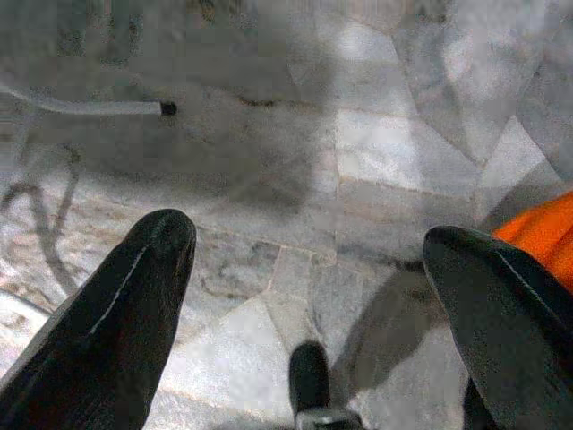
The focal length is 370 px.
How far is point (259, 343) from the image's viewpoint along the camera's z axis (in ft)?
2.16

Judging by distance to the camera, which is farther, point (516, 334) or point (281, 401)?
point (281, 401)

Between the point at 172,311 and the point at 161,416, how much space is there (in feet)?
2.23

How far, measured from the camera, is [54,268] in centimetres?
70.0

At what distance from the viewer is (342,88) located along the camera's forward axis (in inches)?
30.44

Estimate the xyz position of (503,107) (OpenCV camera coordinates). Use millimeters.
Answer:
(452, -227, 755)

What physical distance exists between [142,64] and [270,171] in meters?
0.40

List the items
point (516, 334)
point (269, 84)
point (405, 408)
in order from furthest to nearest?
point (269, 84) → point (405, 408) → point (516, 334)

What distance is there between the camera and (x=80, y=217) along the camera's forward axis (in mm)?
719

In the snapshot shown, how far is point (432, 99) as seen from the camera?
2.501ft

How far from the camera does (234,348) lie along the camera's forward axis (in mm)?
657

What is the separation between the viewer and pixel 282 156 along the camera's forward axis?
73.8 cm

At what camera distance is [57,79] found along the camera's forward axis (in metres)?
0.81

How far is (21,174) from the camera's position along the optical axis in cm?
74.3

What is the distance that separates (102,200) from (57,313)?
29.39 inches

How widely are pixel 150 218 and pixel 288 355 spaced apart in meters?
0.61

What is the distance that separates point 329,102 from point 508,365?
2.454 ft

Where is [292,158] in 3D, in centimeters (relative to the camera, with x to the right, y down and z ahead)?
(0.6, -11.5, 73.7)

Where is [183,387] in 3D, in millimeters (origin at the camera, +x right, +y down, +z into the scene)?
(-190, 311, 647)

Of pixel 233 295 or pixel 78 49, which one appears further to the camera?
pixel 78 49

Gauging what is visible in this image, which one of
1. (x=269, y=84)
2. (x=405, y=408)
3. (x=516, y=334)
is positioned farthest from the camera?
(x=269, y=84)

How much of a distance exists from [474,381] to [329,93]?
754mm

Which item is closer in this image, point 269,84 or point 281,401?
point 281,401
